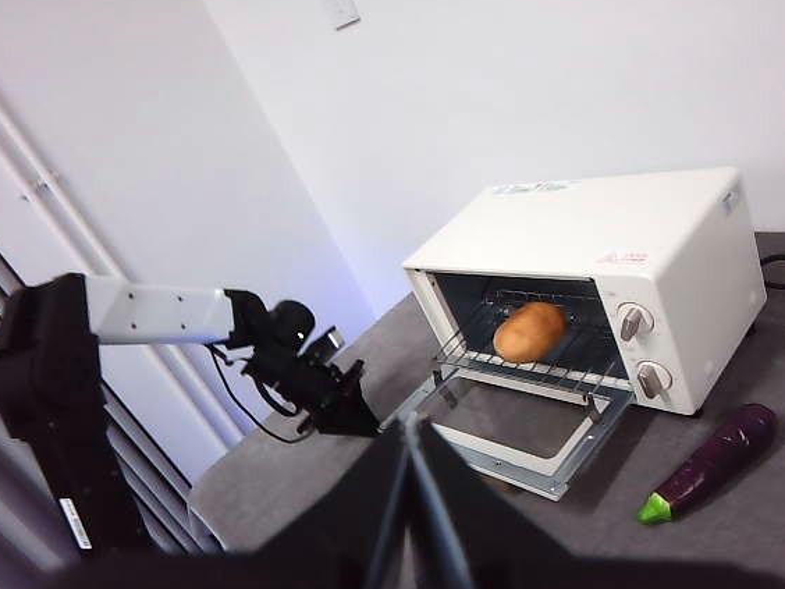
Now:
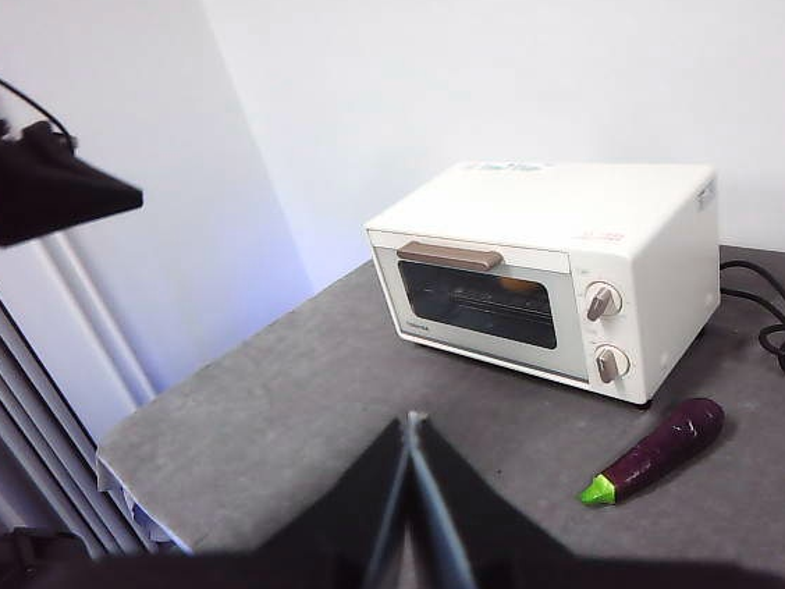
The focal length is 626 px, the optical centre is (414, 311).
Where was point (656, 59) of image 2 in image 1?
[671, 58]
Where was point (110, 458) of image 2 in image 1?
[200, 507]
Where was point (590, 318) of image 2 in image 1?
[624, 338]
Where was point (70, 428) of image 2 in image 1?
[168, 473]
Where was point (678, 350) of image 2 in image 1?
[725, 355]
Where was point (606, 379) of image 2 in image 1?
[650, 395]
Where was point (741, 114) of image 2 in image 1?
[767, 102]
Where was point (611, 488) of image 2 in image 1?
[666, 505]
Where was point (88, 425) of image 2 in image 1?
[183, 468]
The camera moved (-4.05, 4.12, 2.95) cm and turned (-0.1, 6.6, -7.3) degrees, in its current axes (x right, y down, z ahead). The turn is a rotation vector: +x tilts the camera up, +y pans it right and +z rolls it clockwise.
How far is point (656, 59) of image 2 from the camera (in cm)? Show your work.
Match in image 1: (671, 58)
Lens distortion: small
With the camera's turn undone = (671, 58) rotated by (0.1, -6.6, 7.3) degrees = (619, 96)
Disparity in x = 619 − 656 = -37 px
Pixels from centre = 619 − 414 = 205 px
Depth = (focal length × move right − pixels from centre × move ahead) ÷ disparity = (626 × (-4.05) − 205 × 2.95) ÷ (-37) = (-2535.3 − 604.75) ÷ (-37) = -3140.05 ÷ (-37) = 84.9 cm
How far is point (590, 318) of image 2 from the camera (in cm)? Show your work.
Match in image 1: (624, 338)
Lens distortion: small
With the camera's turn undone = (624, 338) rotated by (0.1, -6.6, 7.3) degrees = (542, 357)
Disparity in x = 542 − 590 = -48 px
Pixels from centre = 542 − 414 = 128 px
Depth = (focal length × move right − pixels from centre × move ahead) ÷ disparity = (626 × (-4.05) − 128 × 2.95) ÷ (-48) = (-2535.3 − 377.6) ÷ (-48) = -2912.9 ÷ (-48) = 60.7 cm
